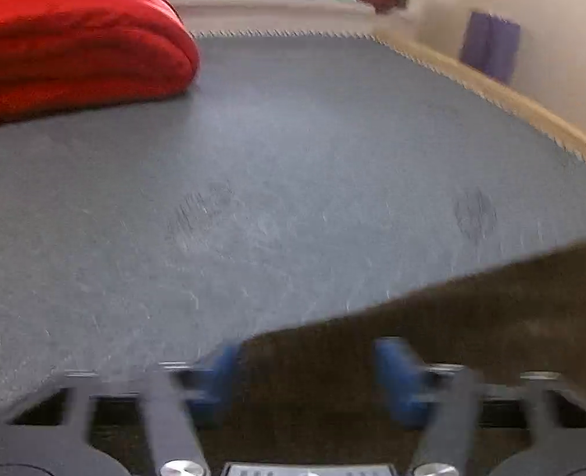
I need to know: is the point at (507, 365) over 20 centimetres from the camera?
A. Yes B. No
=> A. Yes
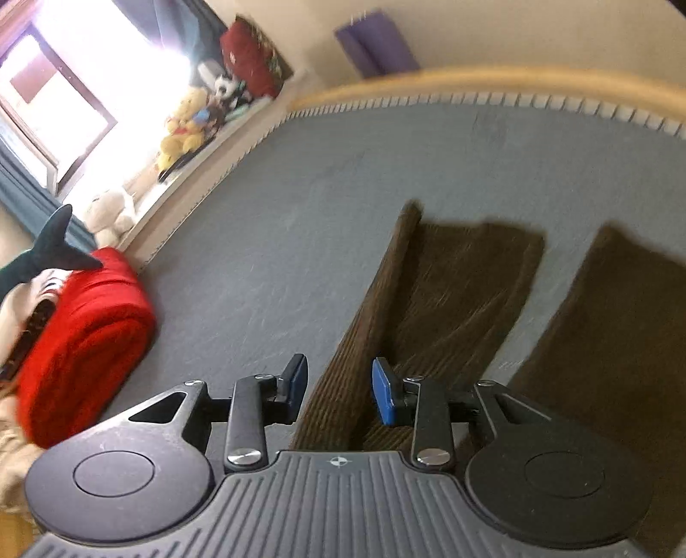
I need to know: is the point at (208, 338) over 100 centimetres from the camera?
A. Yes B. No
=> B. No
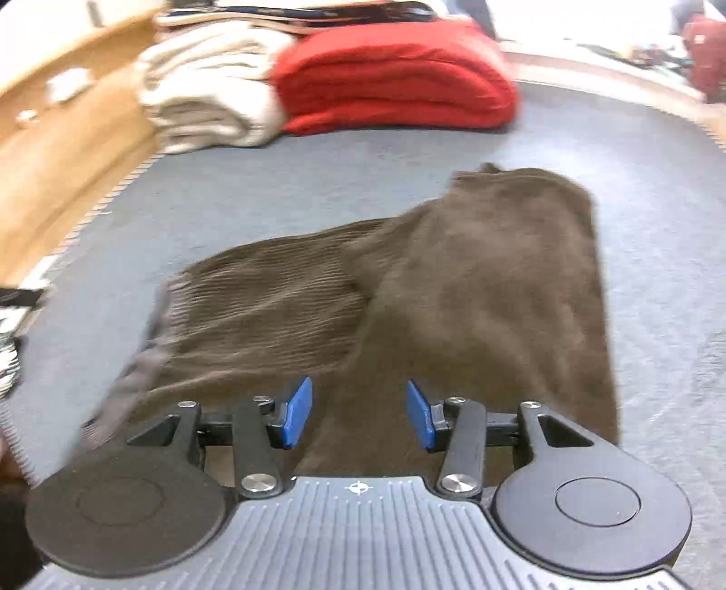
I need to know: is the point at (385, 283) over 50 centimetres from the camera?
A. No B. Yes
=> A. No
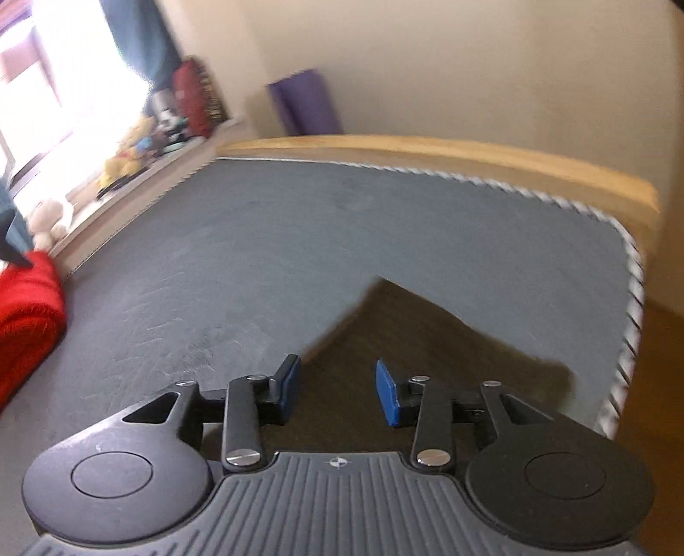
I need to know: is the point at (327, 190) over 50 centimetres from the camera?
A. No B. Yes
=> B. Yes
